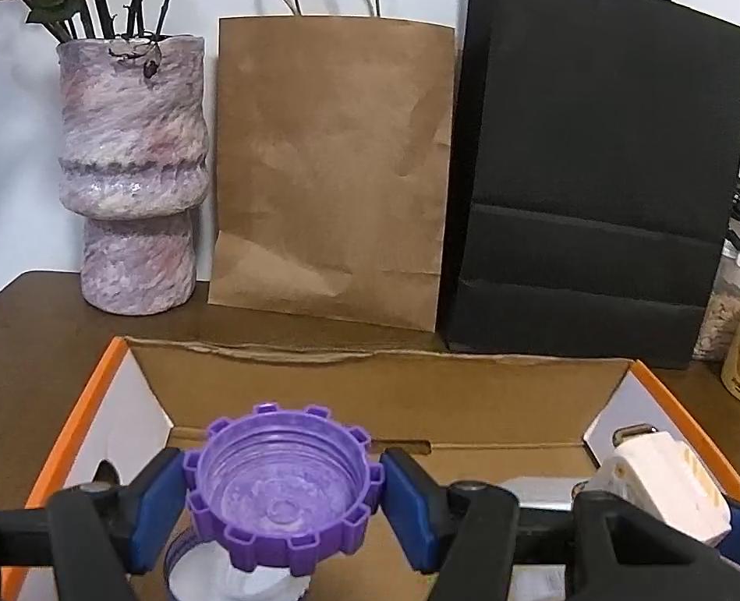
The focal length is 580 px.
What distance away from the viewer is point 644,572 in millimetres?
69

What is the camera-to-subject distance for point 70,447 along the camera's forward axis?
22.7cm

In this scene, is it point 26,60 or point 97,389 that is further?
point 26,60

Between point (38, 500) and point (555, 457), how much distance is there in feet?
1.060

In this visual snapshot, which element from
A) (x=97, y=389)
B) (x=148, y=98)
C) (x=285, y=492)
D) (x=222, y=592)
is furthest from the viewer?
(x=148, y=98)

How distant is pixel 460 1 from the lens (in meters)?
0.501

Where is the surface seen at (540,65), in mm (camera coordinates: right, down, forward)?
(141, -187, 427)

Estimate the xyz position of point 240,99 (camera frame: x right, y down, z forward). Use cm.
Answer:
(-11.2, -18.2, 49.4)

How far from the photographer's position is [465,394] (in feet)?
1.197

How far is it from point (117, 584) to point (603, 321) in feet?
1.671

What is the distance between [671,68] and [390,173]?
271mm

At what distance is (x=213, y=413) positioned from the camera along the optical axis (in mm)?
350

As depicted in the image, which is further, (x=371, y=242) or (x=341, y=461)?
(x=371, y=242)

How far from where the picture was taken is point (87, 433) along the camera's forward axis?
24.7cm

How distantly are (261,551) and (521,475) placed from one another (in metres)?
0.274

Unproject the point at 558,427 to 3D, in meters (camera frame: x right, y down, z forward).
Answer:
(0.134, 0.087, 0.387)

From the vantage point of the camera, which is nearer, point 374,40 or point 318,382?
point 318,382

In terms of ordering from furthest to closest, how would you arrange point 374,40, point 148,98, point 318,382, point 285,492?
1. point 374,40
2. point 148,98
3. point 318,382
4. point 285,492

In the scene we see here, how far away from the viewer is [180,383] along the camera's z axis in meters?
0.337

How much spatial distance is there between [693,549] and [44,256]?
67.1 cm

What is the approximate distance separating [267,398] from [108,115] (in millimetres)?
256

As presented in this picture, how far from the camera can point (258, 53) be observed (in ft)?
1.568

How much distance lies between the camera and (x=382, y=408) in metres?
0.364
